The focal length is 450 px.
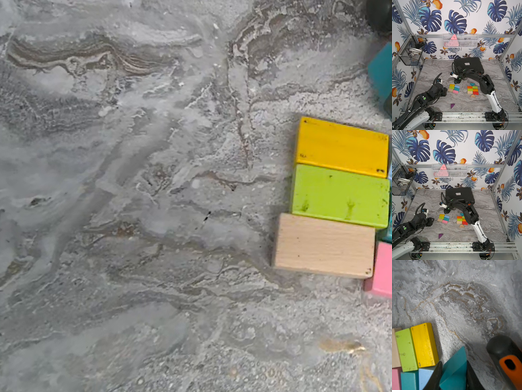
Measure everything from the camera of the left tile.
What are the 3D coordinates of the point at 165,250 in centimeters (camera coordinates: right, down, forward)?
(-1.3, 2.8, 27.3)

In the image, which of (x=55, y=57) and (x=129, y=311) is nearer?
(x=129, y=311)

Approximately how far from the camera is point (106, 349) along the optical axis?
261 mm

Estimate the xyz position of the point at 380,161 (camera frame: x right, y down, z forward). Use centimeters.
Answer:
(11.5, -2.1, 26.9)

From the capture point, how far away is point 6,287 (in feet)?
0.89

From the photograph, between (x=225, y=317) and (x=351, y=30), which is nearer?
(x=225, y=317)

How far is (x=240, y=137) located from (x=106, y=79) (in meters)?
0.08

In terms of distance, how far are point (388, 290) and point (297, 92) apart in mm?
135

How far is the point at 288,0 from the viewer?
312 mm

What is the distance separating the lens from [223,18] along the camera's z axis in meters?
0.31

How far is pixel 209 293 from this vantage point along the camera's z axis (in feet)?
0.87

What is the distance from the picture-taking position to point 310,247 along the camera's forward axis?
0.842 feet

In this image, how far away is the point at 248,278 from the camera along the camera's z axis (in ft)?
0.88

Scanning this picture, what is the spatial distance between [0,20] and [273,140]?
0.16 m

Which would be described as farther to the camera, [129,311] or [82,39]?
[82,39]

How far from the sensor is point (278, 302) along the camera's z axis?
0.26m

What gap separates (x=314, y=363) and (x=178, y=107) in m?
0.16

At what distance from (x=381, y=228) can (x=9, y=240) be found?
7.86 inches

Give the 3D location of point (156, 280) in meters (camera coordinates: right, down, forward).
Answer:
(-0.018, 0.043, 0.269)

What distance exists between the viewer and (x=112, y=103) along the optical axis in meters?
0.29

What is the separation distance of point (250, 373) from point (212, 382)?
20 millimetres
